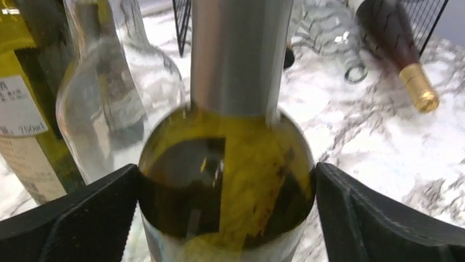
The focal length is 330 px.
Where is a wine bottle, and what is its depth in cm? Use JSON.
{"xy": [376, 7], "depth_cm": 51.0}
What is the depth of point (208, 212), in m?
0.110
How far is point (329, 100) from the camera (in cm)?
45.6
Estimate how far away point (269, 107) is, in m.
0.111
